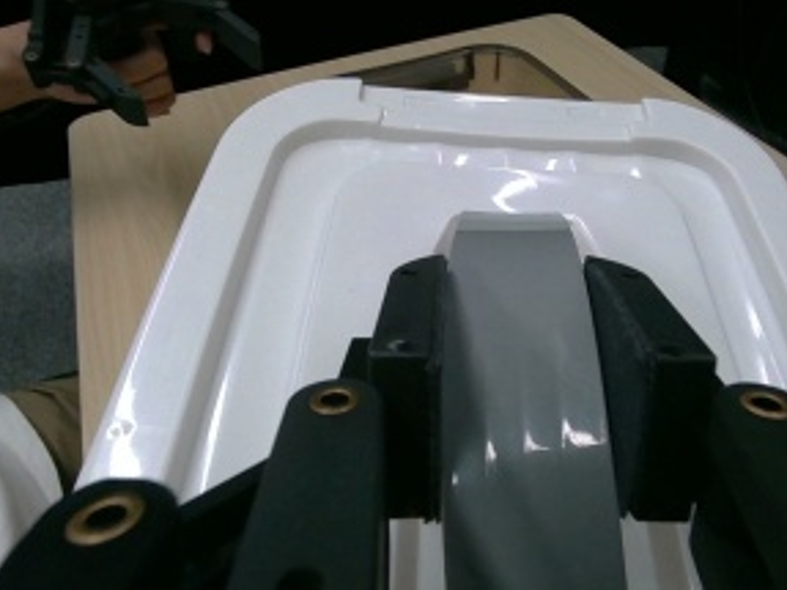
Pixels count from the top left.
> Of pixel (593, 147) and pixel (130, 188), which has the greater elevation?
pixel (593, 147)
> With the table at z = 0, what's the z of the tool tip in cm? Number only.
23.6
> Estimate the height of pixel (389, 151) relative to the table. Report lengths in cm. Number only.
21.6
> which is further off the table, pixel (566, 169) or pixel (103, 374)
pixel (566, 169)
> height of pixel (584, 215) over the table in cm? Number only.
21.1
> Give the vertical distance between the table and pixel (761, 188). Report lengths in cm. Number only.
21.4
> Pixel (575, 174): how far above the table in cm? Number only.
21.2
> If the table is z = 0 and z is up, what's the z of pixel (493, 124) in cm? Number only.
21.9
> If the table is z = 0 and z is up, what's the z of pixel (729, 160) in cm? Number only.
21.6
